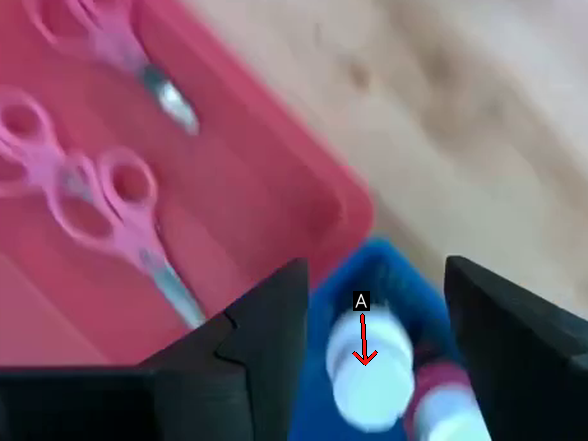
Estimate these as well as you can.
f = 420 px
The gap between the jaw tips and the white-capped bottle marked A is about 0.040 meters.
